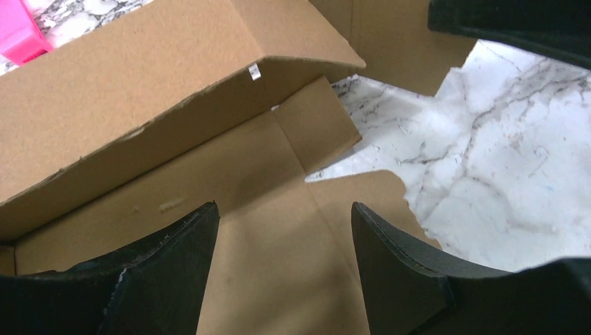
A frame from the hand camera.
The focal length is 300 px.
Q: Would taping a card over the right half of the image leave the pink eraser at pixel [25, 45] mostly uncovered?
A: Yes
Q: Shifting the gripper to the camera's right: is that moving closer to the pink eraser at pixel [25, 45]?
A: No
